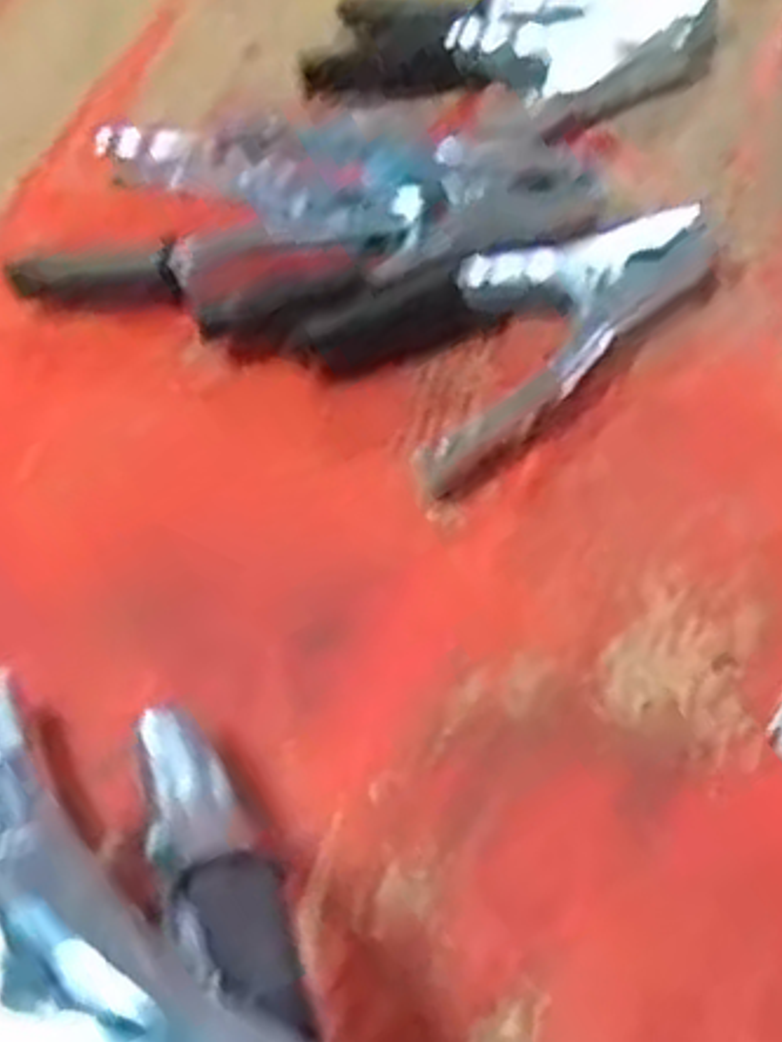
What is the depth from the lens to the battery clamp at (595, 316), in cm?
49.3
